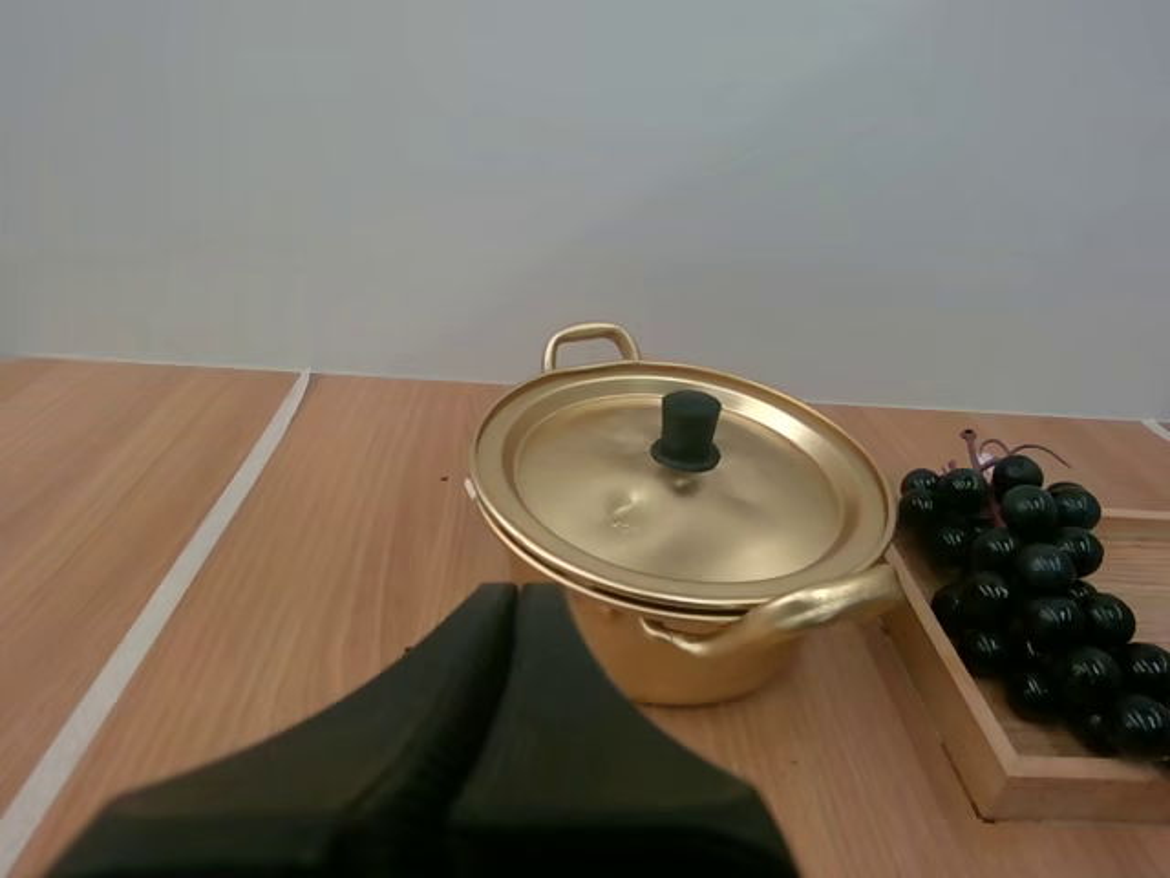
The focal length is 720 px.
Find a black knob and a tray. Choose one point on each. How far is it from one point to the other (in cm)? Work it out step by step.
Black knob: at (684, 449), depth ≈ 28.2 cm
Tray: at (1021, 769), depth ≈ 24.0 cm
Difference in the image plane ≈ 15.3 cm
Depth difference = 28.2 − 24.0 = 4.2 cm
Straight-line distance = √(difference in the image plane² + depth difference²) = √(15.3² + 4.2²) = 15.9 cm
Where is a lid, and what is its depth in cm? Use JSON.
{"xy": [604, 476], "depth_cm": 28.1}
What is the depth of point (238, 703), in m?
0.265
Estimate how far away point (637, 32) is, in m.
0.392
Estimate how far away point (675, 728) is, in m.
0.270
